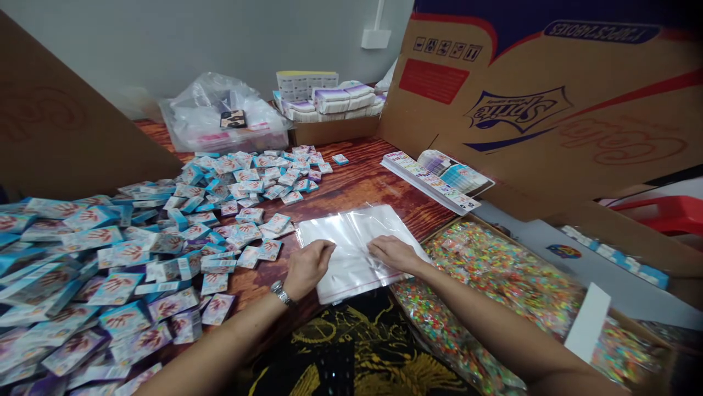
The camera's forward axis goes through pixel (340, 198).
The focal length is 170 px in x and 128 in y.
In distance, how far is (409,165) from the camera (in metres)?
0.62

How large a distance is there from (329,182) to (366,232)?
257mm

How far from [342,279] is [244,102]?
798mm

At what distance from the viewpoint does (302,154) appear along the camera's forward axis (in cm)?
62.0

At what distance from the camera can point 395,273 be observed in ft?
1.29

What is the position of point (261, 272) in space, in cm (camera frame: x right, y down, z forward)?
(-17.8, 22.1, 38.9)

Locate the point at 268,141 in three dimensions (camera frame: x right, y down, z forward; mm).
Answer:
(-246, -260, 593)

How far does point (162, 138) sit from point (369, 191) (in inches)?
32.21

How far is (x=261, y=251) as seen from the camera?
393 mm

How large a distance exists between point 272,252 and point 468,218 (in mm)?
601

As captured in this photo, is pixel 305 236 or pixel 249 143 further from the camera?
pixel 249 143

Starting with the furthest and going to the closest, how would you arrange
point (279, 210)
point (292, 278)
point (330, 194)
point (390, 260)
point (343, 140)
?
point (343, 140) → point (330, 194) → point (279, 210) → point (390, 260) → point (292, 278)

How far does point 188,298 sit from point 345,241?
336 millimetres

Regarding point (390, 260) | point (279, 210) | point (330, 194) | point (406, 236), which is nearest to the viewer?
point (390, 260)

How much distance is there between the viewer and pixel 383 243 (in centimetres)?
37.3

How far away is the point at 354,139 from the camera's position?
0.77m

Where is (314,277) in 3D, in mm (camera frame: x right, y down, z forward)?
(-41, 170, 282)

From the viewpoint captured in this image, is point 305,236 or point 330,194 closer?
point 305,236

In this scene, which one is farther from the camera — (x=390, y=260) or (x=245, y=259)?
(x=245, y=259)

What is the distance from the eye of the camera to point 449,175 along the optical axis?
56.2 centimetres

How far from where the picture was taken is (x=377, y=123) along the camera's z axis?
0.74 meters

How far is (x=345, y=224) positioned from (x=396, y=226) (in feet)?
0.46

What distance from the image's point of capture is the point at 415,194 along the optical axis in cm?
58.2
